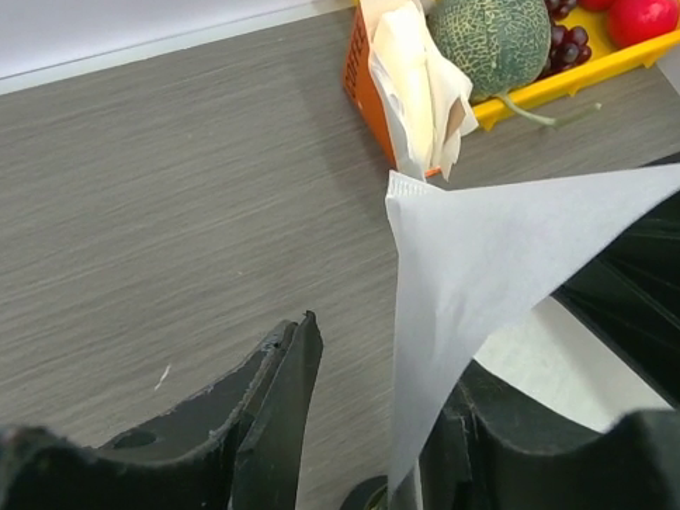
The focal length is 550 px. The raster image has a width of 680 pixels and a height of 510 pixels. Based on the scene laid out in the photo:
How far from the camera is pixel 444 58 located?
495 millimetres

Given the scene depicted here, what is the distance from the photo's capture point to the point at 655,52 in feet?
2.066

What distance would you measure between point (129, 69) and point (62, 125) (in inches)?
3.60

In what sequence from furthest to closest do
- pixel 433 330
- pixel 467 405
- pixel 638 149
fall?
pixel 638 149 > pixel 433 330 > pixel 467 405

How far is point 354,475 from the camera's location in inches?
17.99

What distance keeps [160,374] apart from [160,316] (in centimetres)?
5.1

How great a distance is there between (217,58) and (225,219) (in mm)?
195

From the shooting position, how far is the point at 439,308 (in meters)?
0.119

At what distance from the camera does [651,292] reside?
132 millimetres

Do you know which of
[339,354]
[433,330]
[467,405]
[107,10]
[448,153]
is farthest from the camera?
[107,10]

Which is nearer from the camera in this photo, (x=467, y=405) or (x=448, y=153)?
(x=467, y=405)

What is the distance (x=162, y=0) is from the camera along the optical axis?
589 mm

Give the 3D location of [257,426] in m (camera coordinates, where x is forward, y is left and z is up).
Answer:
(0.085, 0.013, -0.026)

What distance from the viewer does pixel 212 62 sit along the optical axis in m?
0.606

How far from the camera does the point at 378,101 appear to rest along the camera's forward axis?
1.732 feet

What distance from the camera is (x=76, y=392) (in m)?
0.462

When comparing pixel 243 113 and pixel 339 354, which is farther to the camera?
pixel 243 113

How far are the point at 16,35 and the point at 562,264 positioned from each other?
611 mm

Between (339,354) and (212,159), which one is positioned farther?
(212,159)

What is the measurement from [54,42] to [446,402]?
0.620 meters

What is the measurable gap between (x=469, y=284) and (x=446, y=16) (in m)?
0.452

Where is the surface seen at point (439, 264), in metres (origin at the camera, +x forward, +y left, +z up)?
(0.126, -0.023, -0.002)

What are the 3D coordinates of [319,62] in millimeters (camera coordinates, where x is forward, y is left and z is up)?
(621, 22, 214)
